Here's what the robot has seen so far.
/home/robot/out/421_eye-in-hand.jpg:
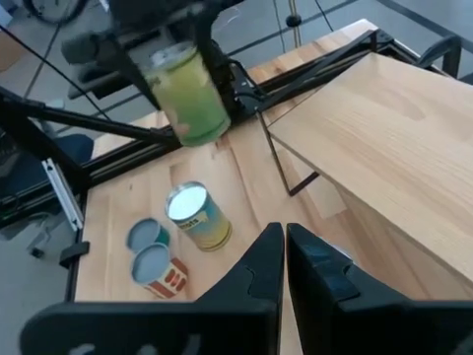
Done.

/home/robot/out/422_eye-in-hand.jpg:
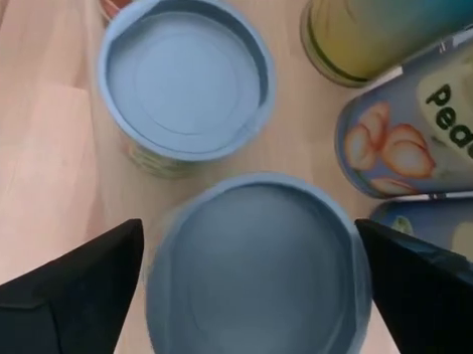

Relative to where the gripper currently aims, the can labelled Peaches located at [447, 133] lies 8 cm right and 3 cm up.
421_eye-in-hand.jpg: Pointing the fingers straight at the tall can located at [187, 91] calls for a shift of 8 cm left and 2 cm up.
